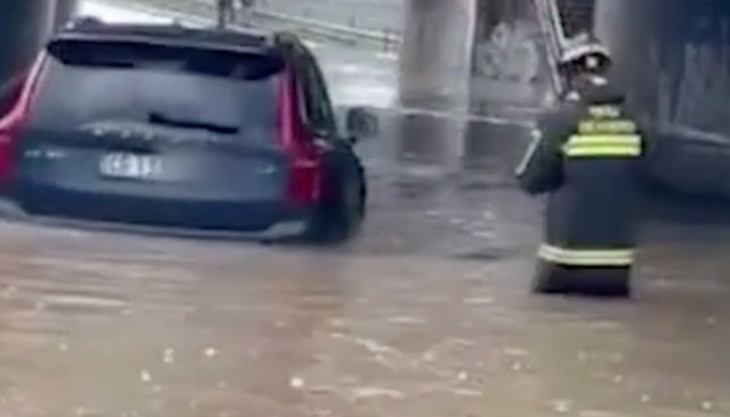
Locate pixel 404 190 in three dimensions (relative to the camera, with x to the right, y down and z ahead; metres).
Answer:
(0.34, -0.16, 22.31)

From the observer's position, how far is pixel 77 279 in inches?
515

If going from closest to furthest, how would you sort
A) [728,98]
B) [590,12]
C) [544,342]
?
[544,342] → [728,98] → [590,12]

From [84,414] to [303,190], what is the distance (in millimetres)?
4684

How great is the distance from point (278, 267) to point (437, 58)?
127 feet

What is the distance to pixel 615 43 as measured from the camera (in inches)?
1341

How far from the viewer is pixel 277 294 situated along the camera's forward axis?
1295 centimetres

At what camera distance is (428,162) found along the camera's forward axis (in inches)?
1041

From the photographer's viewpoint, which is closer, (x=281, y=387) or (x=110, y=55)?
(x=281, y=387)

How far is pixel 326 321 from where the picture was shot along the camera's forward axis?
12274mm

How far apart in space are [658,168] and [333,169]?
476 inches

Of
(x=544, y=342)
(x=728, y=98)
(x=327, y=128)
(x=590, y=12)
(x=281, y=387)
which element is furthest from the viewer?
(x=590, y=12)

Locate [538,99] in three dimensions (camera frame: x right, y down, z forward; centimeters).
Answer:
(297, -185, 4404)

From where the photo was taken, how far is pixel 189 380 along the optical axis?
1023cm

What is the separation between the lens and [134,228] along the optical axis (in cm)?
1405

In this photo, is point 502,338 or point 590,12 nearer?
point 502,338

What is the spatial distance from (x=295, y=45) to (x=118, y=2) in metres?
51.9

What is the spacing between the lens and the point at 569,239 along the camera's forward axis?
1346 cm

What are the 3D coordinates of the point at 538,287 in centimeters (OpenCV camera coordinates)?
(93, 42, 1379)

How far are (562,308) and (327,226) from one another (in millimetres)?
1870

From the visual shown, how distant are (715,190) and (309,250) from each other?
34.0 feet

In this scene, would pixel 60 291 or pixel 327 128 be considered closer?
pixel 60 291

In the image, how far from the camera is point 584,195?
13403 mm
